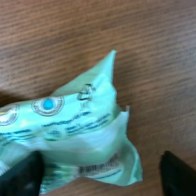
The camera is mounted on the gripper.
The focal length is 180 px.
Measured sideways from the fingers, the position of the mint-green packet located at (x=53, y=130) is 2 centimetres to the left.
